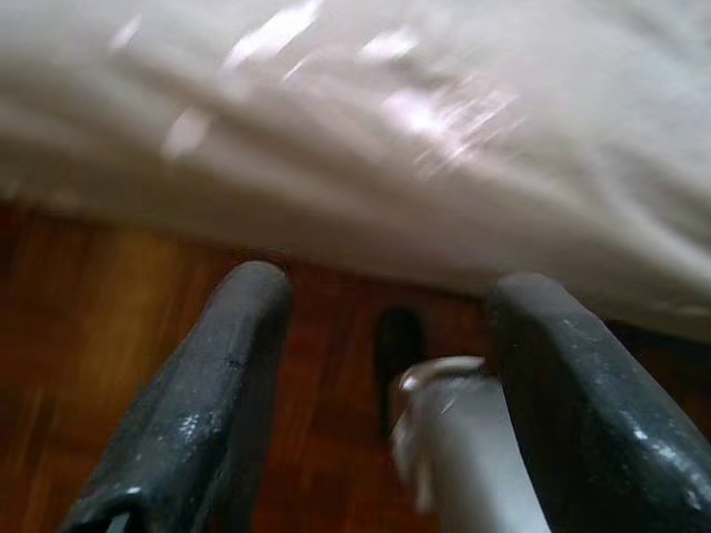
From where the picture was taken, the surface at (x=572, y=368) is about 6.6 cm away.
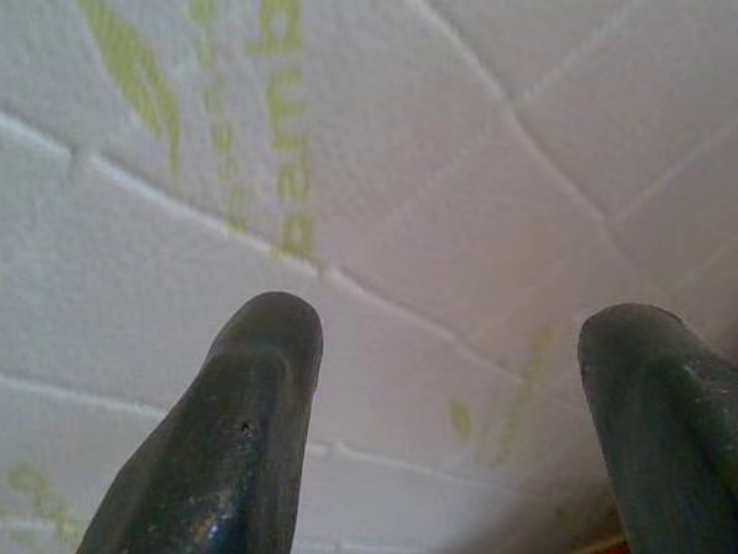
From where the picture was taken, the surface at (x=409, y=497) is about 42.1 cm away.
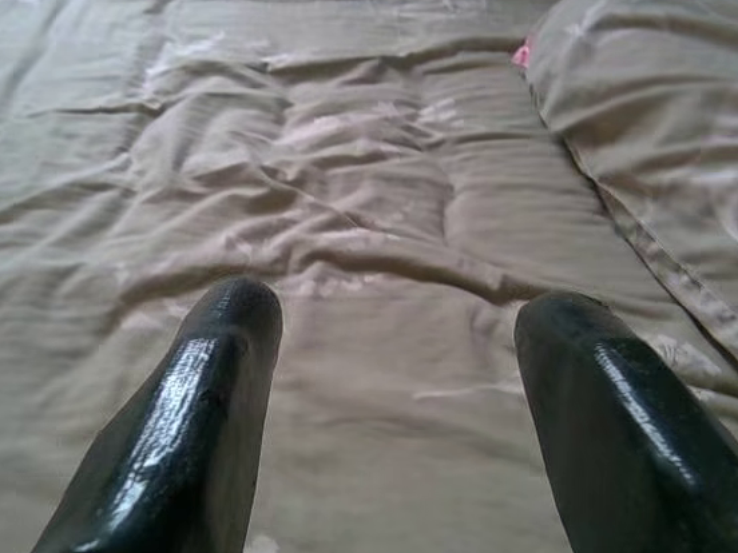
From where the picture was taken, the surface at (x=360, y=306) is about 38.7 cm away.
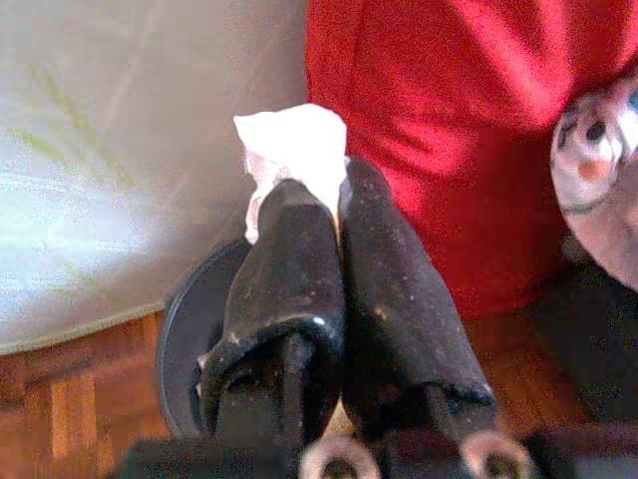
From where the picture was taken, the surface at (x=161, y=102) is about 38.4 cm away.
